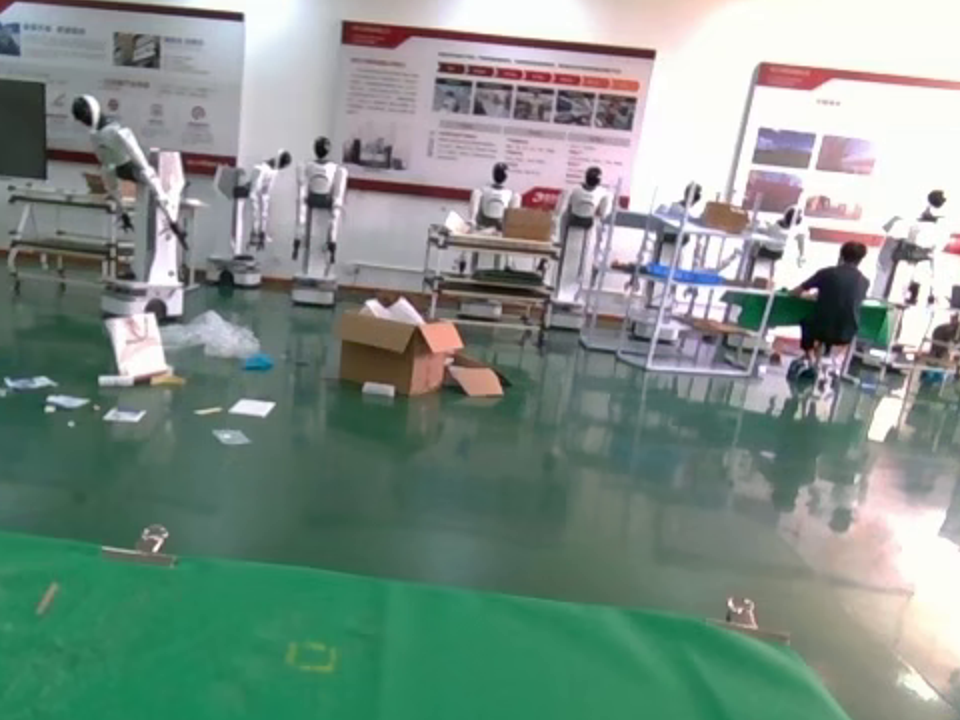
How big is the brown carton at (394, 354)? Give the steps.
Actual size ≈ 58.7 cm
Endpoints: (341, 348), (447, 361)
Size in the image = √((447 − 341)² + (361 − 348)²) = 107 px
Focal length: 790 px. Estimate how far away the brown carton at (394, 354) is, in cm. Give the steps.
Depth = focal length × actual size / size in the image = 790 × 58.7 / 107 = 433.4 cm
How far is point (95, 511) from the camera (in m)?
2.597
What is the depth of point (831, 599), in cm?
285.6
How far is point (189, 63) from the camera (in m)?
6.855
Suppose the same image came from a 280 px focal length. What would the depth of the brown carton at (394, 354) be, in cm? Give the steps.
Depth = focal length × actual size / size in the image = 280 × 58.7 / 107 = 153.6 cm
